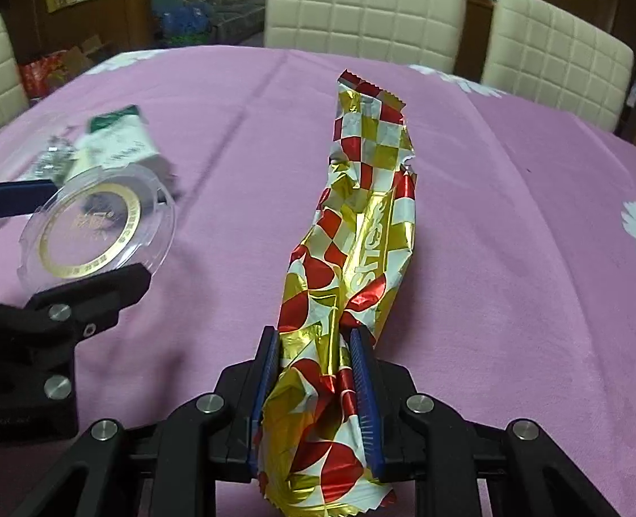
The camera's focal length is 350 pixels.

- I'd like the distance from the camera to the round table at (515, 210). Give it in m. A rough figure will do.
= 0.25
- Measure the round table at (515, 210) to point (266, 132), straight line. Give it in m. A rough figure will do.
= 0.22
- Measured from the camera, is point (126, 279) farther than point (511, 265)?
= No
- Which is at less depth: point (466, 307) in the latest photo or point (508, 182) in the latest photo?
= point (466, 307) in the latest photo
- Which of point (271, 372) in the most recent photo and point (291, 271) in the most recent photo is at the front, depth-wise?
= point (271, 372) in the most recent photo
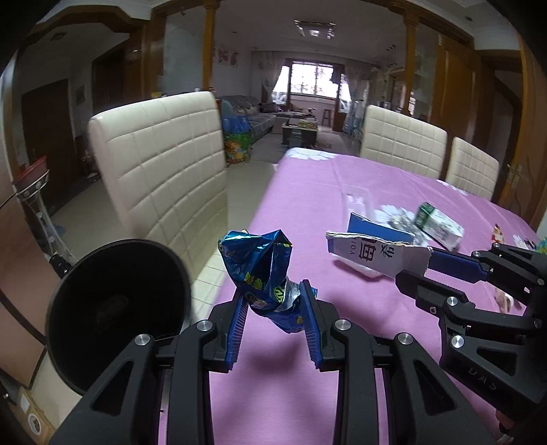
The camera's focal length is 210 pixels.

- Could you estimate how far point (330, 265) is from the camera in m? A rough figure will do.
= 0.25
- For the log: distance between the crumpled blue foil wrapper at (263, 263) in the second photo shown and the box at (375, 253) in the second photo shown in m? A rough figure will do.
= 0.09
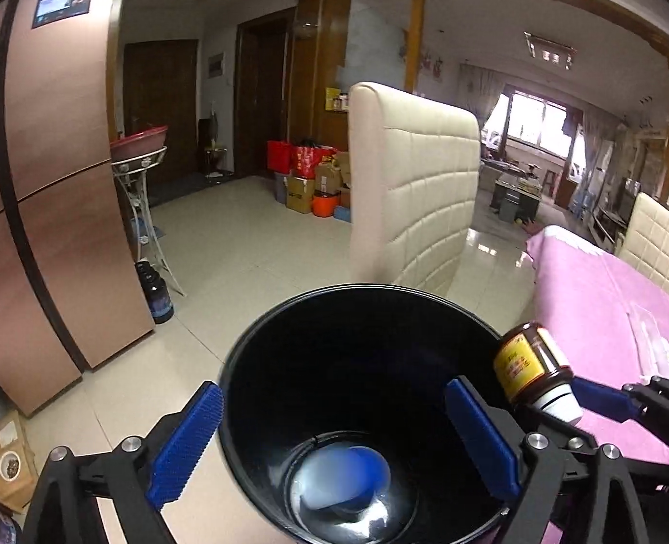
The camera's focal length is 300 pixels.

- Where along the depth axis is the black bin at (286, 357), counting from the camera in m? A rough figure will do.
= 0.24
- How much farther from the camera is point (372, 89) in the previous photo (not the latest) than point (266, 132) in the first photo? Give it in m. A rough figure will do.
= 3.53
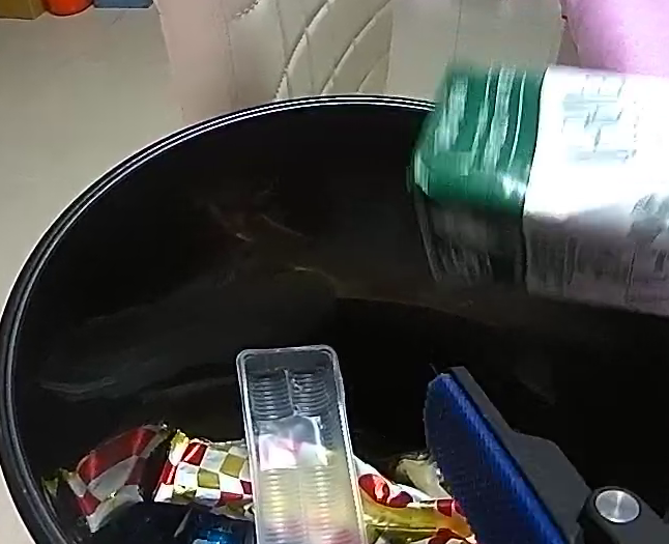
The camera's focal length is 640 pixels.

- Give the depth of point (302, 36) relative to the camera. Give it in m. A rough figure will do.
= 0.43
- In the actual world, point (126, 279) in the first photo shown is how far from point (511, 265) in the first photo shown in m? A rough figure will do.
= 0.21
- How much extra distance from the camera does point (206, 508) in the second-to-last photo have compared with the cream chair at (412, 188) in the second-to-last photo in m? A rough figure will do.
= 0.23
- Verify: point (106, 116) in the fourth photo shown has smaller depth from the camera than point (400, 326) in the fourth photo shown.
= No
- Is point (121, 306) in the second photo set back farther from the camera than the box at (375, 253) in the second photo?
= Yes
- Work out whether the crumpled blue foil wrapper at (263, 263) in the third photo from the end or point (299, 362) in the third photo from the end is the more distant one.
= point (299, 362) in the third photo from the end
